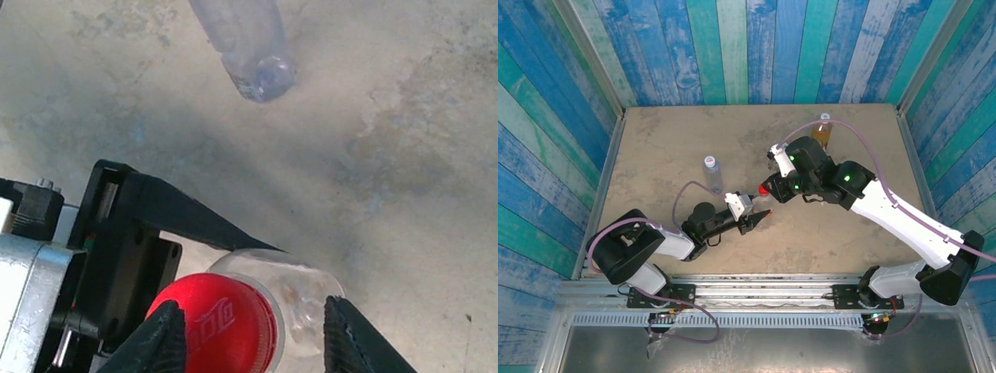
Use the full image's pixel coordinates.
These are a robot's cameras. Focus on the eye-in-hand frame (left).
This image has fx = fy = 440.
Which is closer to the gripper's fingertips, the bluish bottle at (232,9) or the red cap at (215,338)?
Answer:
the red cap
